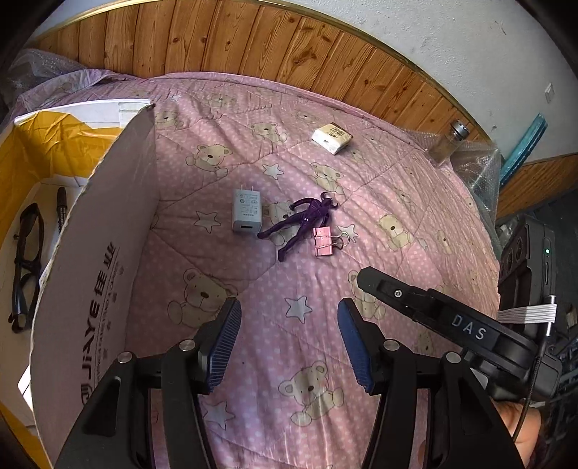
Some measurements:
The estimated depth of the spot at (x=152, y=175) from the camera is 16.6 cm.
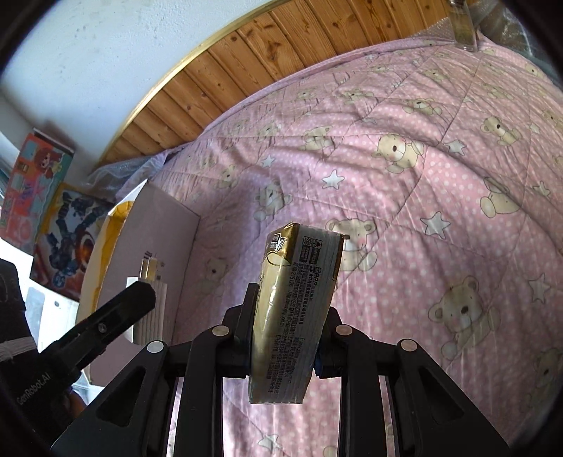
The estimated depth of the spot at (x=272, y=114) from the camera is 41.5 cm.
